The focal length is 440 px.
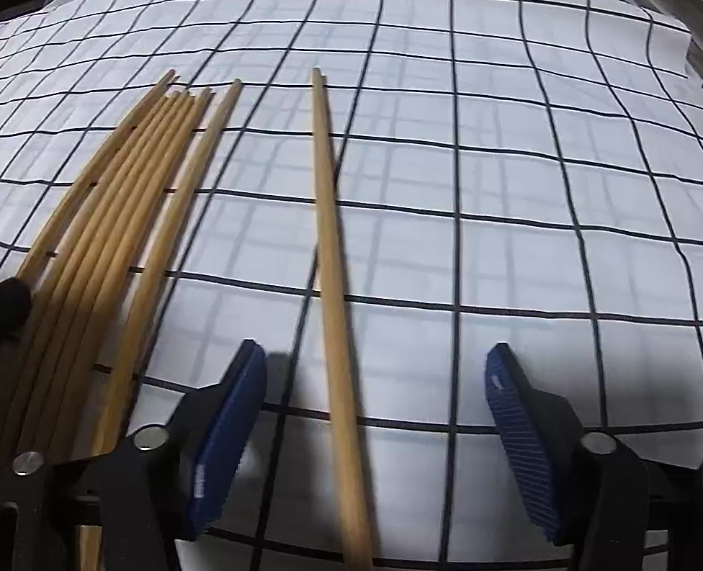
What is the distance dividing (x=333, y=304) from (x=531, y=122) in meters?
0.129

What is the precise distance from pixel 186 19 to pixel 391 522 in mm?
320

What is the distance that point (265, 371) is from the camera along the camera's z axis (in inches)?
4.72

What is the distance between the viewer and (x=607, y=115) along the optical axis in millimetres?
186

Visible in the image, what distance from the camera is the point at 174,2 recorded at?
267 millimetres

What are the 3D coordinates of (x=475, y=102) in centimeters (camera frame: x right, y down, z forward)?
(5.8, -8.7, 19.2)

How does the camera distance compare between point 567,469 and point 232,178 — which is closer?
point 567,469

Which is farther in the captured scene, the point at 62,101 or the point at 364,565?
the point at 62,101

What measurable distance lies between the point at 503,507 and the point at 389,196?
0.112m

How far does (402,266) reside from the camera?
0.473 ft

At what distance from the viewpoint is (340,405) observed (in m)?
0.119

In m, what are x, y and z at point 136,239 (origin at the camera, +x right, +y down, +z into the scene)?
(-0.080, -0.016, 0.150)

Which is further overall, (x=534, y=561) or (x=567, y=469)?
(x=534, y=561)

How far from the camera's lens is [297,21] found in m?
0.244

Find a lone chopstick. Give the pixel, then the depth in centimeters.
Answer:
[333,280], 14.0 centimeters

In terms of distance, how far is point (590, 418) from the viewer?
4.40 inches

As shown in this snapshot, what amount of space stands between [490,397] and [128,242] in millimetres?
132

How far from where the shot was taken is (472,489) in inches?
4.14
